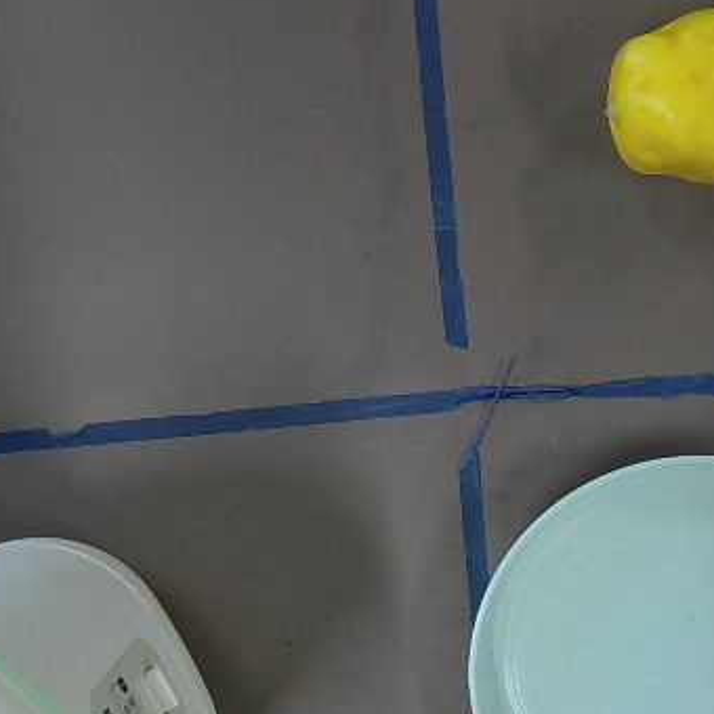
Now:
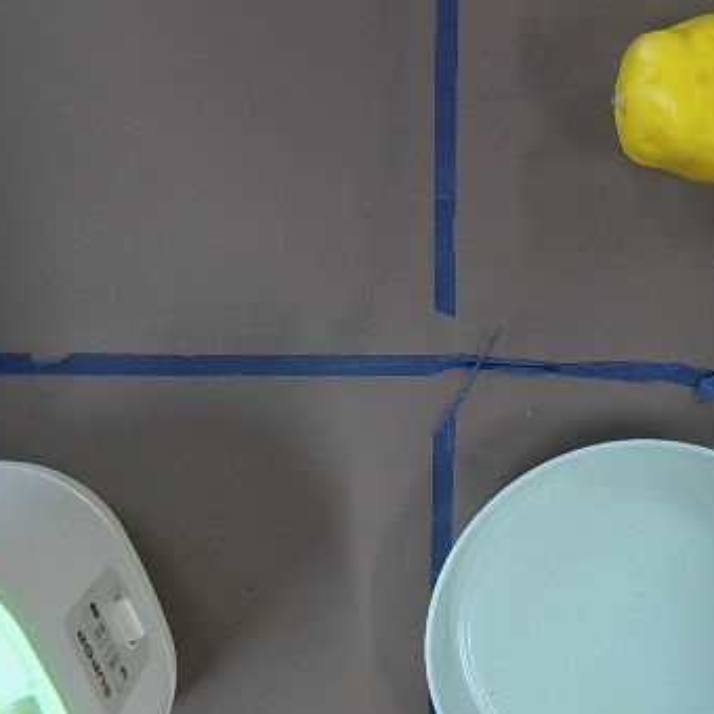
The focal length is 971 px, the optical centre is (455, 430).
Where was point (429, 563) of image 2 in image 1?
[467, 604]
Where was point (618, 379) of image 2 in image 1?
[644, 396]
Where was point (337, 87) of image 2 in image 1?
[325, 129]
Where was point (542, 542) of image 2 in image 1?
[582, 572]
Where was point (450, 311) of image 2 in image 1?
[462, 344]
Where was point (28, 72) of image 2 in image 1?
[19, 149]
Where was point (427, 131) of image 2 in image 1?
[421, 163]
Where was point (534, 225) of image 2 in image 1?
[540, 247]
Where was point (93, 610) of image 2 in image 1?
[121, 684]
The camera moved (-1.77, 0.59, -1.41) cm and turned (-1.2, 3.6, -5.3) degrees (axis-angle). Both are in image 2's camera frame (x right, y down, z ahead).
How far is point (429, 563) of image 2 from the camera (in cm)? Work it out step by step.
Match in image 1: (467, 604)
Lens distortion: small
Corrected for the turn = (467, 604) rotated by (1.2, -3.6, 5.3) degrees = (391, 581)
Parallax in x = 391 - 429 = -38 px
Pixels from centre = 391 - 455 = -64 px
Depth = (focal length * move right - pixels from centre * move ahead) / parallax = (971 * (-1.77) - (-64) * (-1.41)) / (-38) = (-1718.67 - 90.24) / (-38) = -1808.91 / (-38) = 47.6 cm
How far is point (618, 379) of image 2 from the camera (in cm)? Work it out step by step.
Match in image 1: (644, 396)
Lens distortion: small
Corrected for the turn = (644, 396) rotated by (1.2, -3.6, 5.3) degrees = (585, 391)
Parallax in x = 585 - 618 = -33 px
Pixels from centre = 585 - 455 = 130 px
Depth = (focal length * move right - pixels from centre * move ahead) / parallax = (971 * (-1.77) - 130 * (-1.41)) / (-33) = (-1718.67 - (-183.3)) / (-33) = -1535.37 / (-33) = 46.5 cm
